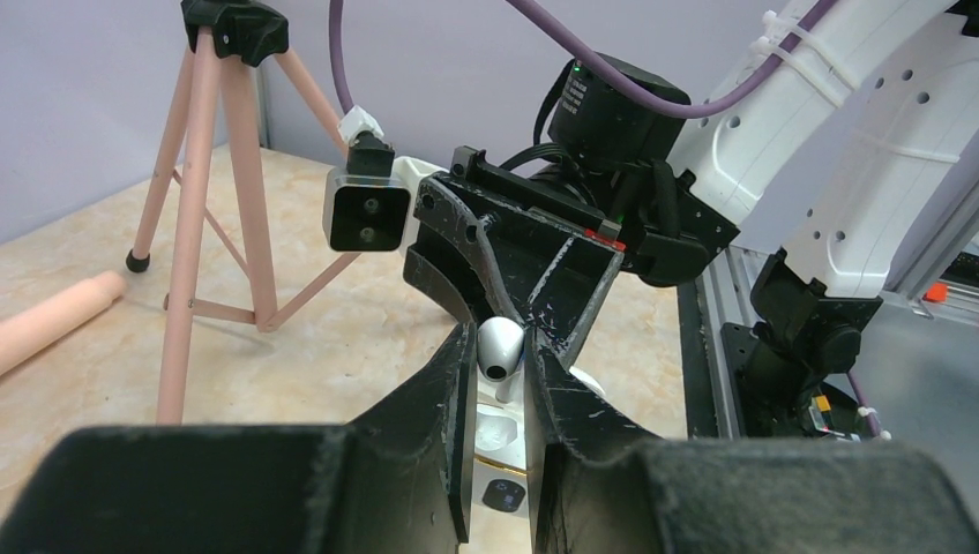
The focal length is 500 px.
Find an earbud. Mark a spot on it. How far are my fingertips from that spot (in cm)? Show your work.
Where the fingertips would meet: pixel (497, 342), depth ≈ 14.9 cm
Earbud: pixel (501, 334), depth ≈ 13.9 cm
Forward = object depth − fingertip depth = 13.9 − 14.9 = -1.0 cm
Right of the fingertips ≈ 0.1 cm
Down from the fingertips ≈ -0.3 cm
Straight-line distance = √(forward² + right² + down²) = √((-1.0)² + 0.1² + (-0.3)²) = 1.0 cm
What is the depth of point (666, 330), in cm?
56.5
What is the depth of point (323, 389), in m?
0.42
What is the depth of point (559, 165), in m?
0.30
